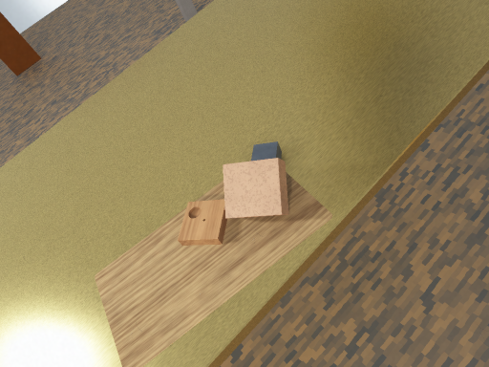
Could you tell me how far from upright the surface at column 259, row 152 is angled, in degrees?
90
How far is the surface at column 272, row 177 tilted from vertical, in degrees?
58
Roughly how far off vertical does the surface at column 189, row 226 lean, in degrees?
90
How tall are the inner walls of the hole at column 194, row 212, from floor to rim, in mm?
8
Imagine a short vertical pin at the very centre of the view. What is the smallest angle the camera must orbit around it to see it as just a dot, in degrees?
43
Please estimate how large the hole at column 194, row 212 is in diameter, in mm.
24
